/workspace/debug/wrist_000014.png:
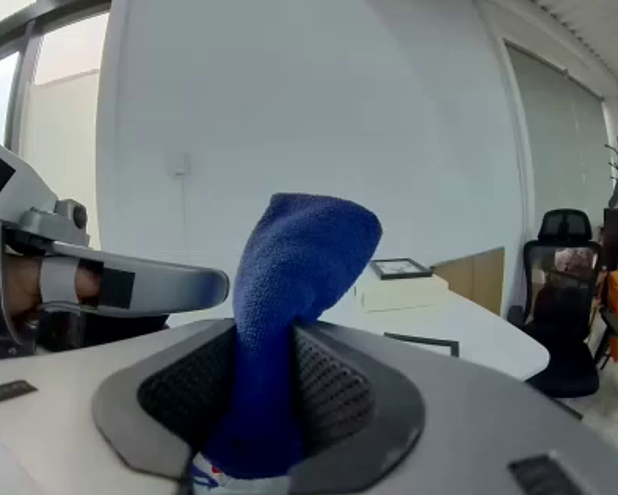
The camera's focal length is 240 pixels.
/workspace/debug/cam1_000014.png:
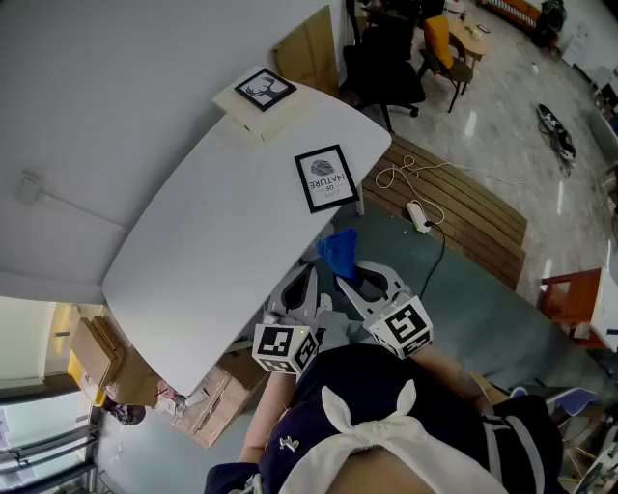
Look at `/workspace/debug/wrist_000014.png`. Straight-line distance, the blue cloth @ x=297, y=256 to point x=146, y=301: 9.0 cm.
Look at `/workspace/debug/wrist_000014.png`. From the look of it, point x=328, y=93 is 84.5 cm from the camera.
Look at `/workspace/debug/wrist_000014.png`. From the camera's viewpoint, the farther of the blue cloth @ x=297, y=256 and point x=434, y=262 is point x=434, y=262.
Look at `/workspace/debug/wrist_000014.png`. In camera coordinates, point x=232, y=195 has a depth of 82.4 cm.
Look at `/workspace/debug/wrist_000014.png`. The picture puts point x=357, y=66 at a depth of 85.5 cm.
